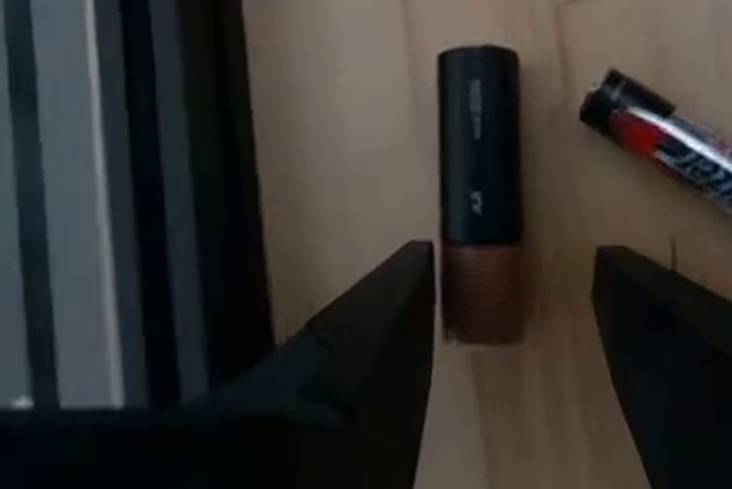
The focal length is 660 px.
TCP lateral offset to the dark battery located at (x=481, y=191): left 0.6 centimeters
the dark battery located at (x=481, y=191) above/below tool axis (wrist cam): up 1.6 centimeters
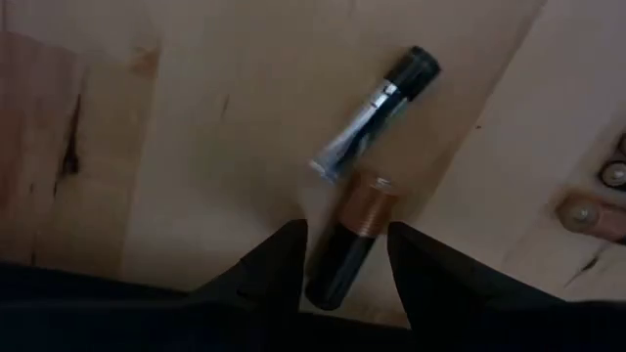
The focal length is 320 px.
TCP lateral offset to the copper-and-black battery located at (x=348, y=243): right 0.1 centimeters
the copper-and-black battery located at (x=348, y=243) above/below tool axis (wrist cam): down 0.1 centimeters
